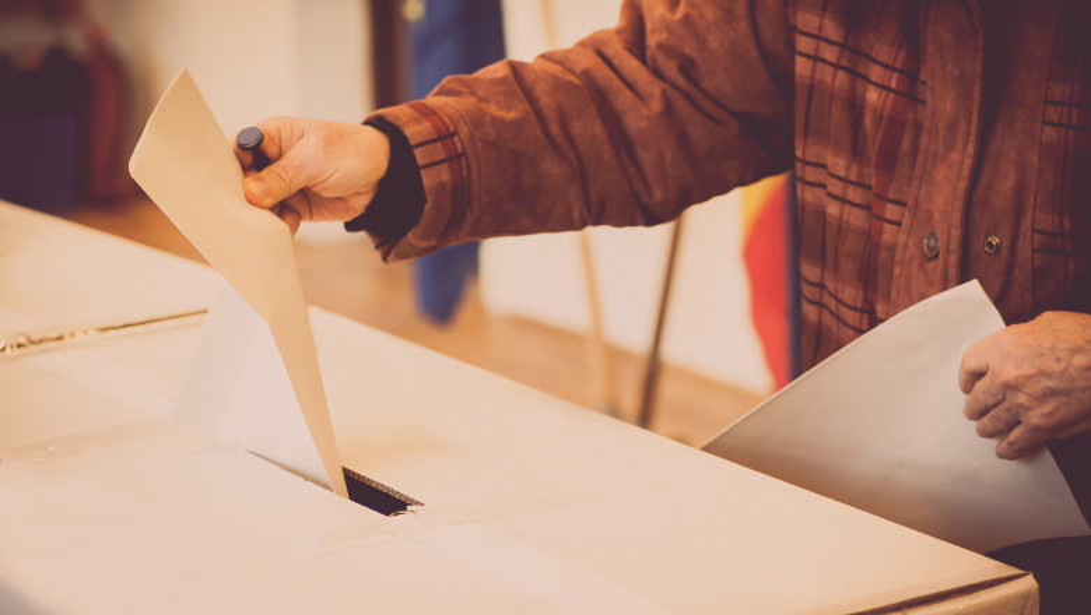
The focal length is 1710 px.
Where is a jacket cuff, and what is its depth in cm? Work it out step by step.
Location: (431, 176)
Endpoints: (430, 101), (430, 252)
Size in the image = 252 - 101 = 151 px
Real size ≈ 12.1 cm
Distance from the camera = focal length · real size / size in the image = 1710 · 12.1 / 151 = 137.0 cm
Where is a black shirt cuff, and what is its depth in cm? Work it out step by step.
Location: (393, 192)
Endpoints: (383, 246), (400, 129)
Size in the image = √((400 - 383)² + (246 - 129)²) = 118 px
Real size ≈ 9.6 cm
Distance from the camera = focal length · real size / size in the image = 1710 · 9.6 / 118 = 139.1 cm
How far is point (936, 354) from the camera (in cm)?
122.3
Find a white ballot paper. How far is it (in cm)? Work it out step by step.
Location: (234, 323)
Endpoints: (171, 84), (301, 474)
Size in the image = √((301 - 171)² + (474 - 84)²) = 411 px
Real size ≈ 27.7 cm
Distance from the camera = focal length · real size / size in the image = 1710 · 27.7 / 411 = 115.2 cm
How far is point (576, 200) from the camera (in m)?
1.461
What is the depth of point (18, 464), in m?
1.163
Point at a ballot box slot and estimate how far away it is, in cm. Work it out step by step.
Location: (376, 495)
Endpoints: (344, 481), (423, 505)
Size in the image = √((423 - 344)² + (505 - 481)²) = 83 px
Real size ≈ 5.6 cm
Distance from the camera = focal length · real size / size in the image = 1710 · 5.6 / 83 = 115.4 cm
